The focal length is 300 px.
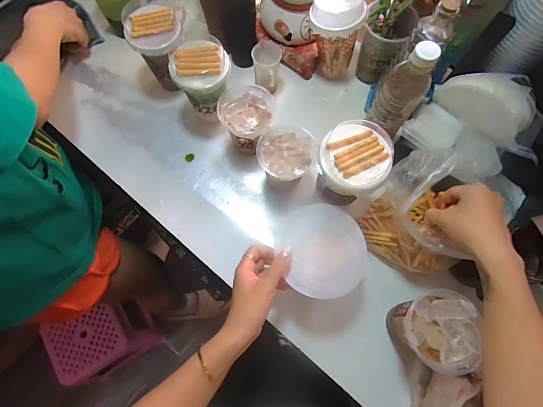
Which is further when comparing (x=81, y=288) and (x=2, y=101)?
(x=81, y=288)

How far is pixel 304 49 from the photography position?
58.8 cm

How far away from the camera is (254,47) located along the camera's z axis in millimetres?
526

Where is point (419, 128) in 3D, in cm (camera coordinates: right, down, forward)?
(21.7, -11.0, 43.9)

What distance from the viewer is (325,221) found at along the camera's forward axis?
41.2cm

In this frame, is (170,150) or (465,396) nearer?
(465,396)

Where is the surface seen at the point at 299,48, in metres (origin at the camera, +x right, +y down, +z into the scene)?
(0.056, -0.307, 0.594)

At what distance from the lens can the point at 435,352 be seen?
0.365m

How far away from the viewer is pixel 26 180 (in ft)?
1.370

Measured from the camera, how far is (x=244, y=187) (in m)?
0.533

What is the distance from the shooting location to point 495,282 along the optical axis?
30.1cm

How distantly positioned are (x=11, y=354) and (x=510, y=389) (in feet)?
4.769

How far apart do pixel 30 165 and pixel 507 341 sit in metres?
0.622

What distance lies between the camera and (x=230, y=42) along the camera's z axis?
1.848 feet

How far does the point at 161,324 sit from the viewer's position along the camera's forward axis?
1107mm

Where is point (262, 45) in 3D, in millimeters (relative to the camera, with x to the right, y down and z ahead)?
(-16, -282, 536)

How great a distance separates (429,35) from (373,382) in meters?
0.509

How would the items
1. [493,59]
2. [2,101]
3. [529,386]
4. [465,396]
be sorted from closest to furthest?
1. [529,386]
2. [2,101]
3. [465,396]
4. [493,59]

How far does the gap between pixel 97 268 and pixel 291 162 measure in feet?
1.374

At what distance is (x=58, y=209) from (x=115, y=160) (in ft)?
0.394

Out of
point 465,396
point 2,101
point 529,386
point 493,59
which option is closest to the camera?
point 529,386

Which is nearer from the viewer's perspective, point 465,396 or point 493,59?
point 465,396

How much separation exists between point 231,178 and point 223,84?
0.510 feet
